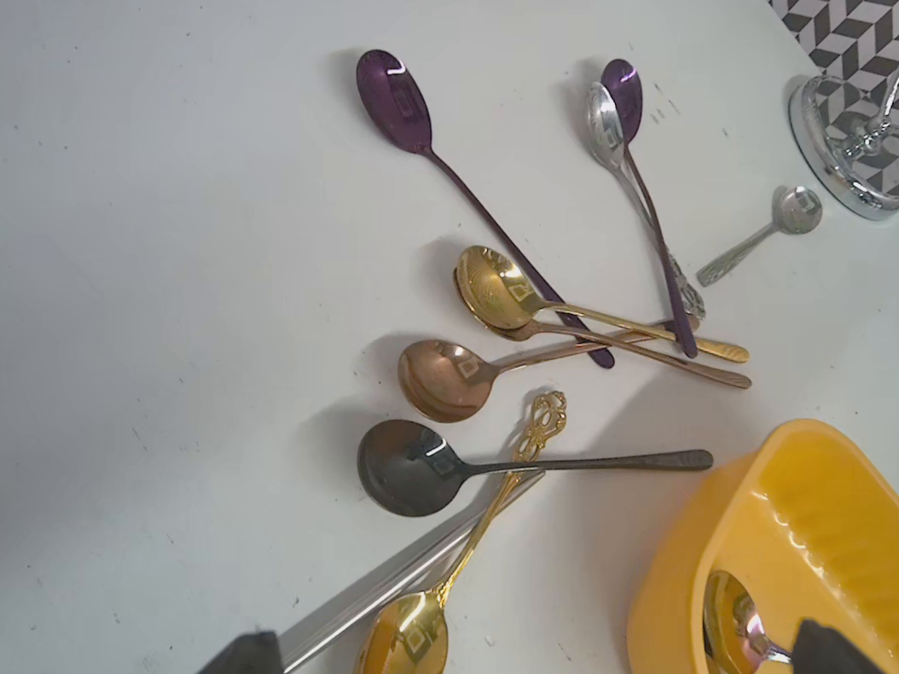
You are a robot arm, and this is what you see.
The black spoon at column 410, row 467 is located 15.8 centimetres from the end effector's fingertips.
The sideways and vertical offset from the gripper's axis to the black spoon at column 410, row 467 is 3.9 centimetres to the left and 8.0 centimetres down.
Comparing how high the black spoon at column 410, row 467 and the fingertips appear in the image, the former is higher.
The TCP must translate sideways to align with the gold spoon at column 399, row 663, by 3.9 centimetres to the left.
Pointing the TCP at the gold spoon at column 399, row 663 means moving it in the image down.
